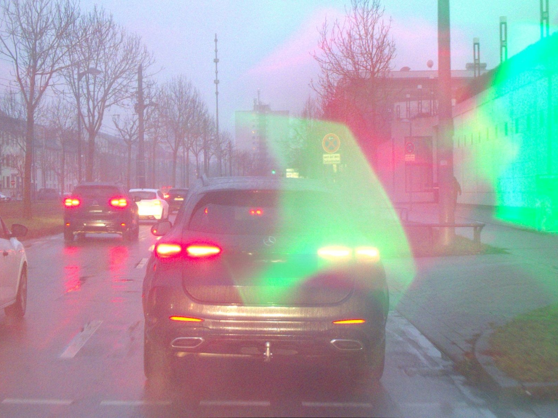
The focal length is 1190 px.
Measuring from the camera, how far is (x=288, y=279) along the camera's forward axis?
8.21m

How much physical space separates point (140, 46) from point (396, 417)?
47.6m

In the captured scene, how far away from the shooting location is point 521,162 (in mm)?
49921

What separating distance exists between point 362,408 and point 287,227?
133cm

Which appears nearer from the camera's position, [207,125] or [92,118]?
[207,125]

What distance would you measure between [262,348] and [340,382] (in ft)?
1.92

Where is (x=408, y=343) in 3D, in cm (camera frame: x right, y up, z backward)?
(89, -92, -821)

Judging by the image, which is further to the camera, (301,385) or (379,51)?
(379,51)

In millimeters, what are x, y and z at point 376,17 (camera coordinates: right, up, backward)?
(3361, 6568, -41162)

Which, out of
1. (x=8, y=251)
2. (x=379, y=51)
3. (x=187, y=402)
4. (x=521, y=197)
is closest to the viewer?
(x=187, y=402)

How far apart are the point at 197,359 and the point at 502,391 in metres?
2.19

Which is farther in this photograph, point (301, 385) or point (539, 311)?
point (539, 311)

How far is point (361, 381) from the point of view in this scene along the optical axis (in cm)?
816

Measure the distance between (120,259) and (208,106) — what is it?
3.95 ft

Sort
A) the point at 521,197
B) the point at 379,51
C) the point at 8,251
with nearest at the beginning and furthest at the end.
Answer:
the point at 8,251
the point at 379,51
the point at 521,197

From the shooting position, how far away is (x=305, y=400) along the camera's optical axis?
8159 millimetres

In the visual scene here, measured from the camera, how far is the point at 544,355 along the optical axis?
9.55 meters

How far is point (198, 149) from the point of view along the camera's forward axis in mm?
8237

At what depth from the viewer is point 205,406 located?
8.14 metres

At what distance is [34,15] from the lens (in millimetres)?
40780

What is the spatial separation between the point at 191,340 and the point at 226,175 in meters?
1.15

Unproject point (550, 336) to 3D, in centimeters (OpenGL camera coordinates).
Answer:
(241, -113, -1061)

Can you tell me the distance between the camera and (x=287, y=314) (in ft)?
27.0
